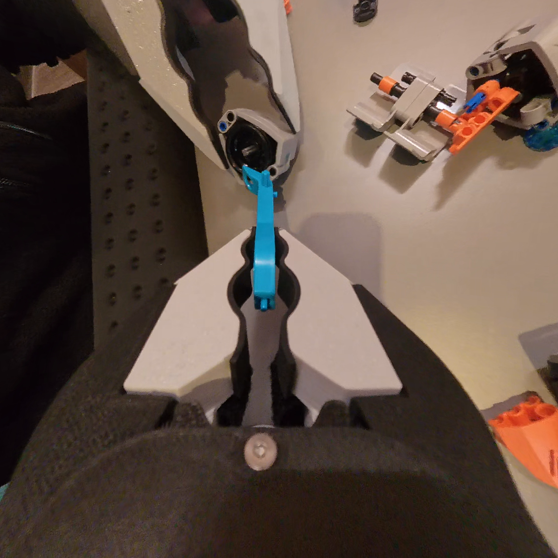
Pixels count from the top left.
1. Checking: how far is the surface at (x=536, y=319) from my camera right now (mm)?
About 141 millimetres
2. What's the 3D distance the surface at (x=557, y=249) to the surface at (x=48, y=17) (mm)?
About 417 millimetres
3. Depth of the surface at (x=557, y=249) from the viewer (mm)?
About 141 millimetres
4. Estimate the real-world distance between the surface at (x=536, y=319) and the surface at (x=160, y=309). (in mm)
About 166 millimetres
5. Find the depth of the surface at (x=48, y=17). (in mm)
About 226 millimetres
6. From the camera, how far is the surface at (x=251, y=469) (mm)?
About 50 millimetres
